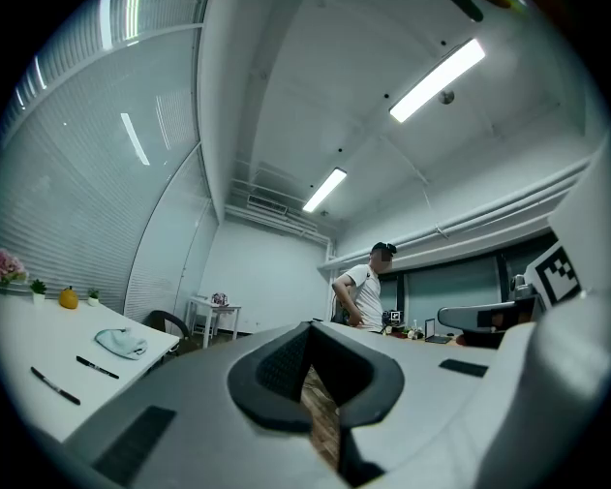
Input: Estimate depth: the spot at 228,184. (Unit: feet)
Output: I'd estimate 8.9 ft.
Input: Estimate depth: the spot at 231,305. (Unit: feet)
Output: I'd estimate 7.6 ft.
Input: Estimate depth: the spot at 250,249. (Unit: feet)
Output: I'd estimate 10.9 ft.
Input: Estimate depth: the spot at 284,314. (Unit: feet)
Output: I'd estimate 10.6 ft.
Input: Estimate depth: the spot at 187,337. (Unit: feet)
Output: I'd estimate 4.0 ft.
